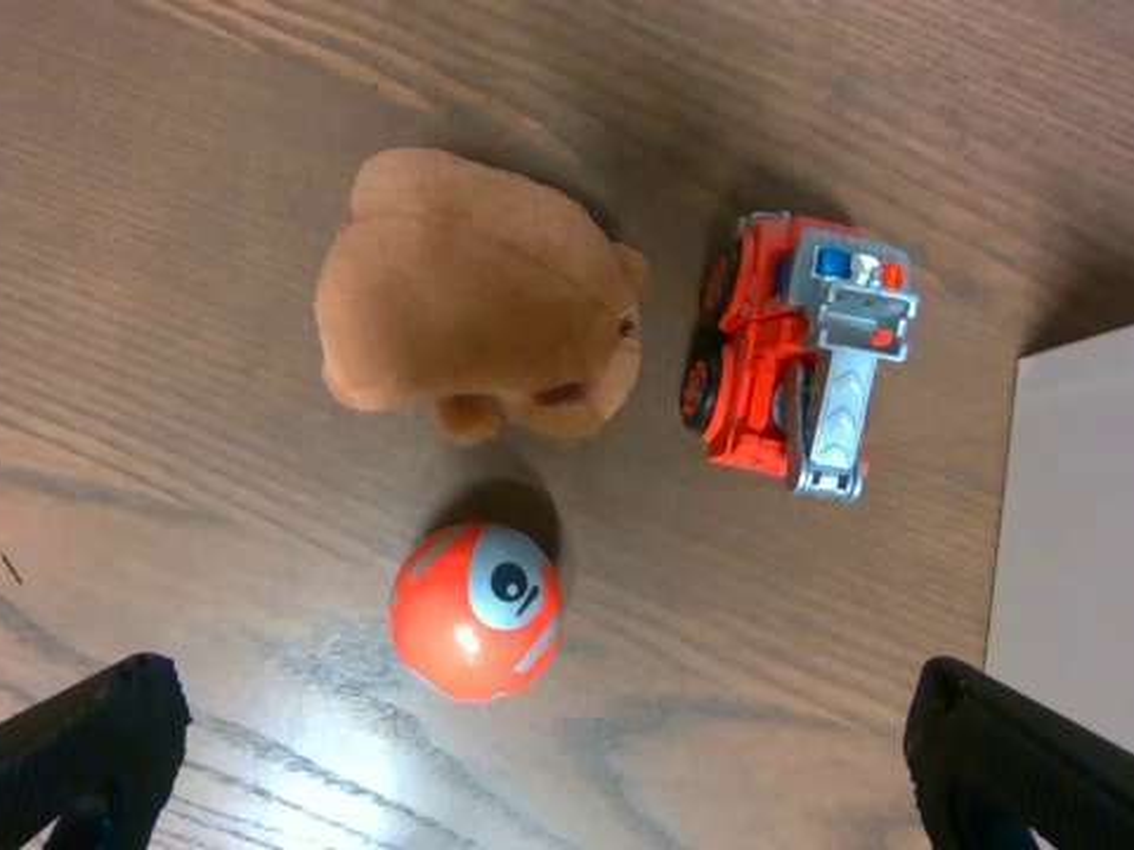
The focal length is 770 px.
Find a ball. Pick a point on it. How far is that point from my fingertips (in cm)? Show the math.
Where the fingertips would meet: pixel (526, 698), depth ≈ 9.5 cm
Ball: pixel (473, 610), depth ≈ 23.5 cm
Forward = object depth - fingertip depth = 23.5 - 9.5 = 14.0 cm
Right of the fingertips ≈ -1.8 cm
Down from the fingertips ≈ 2.3 cm
Straight-line distance = √(forward² + right² + down²) = √(14.0² + (-1.8)² + 2.3²) = 14.3 cm
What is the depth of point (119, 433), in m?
0.289
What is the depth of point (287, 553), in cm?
28.8
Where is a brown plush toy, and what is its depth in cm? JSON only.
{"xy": [478, 284], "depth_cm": 21.5}
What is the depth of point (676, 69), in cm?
32.1
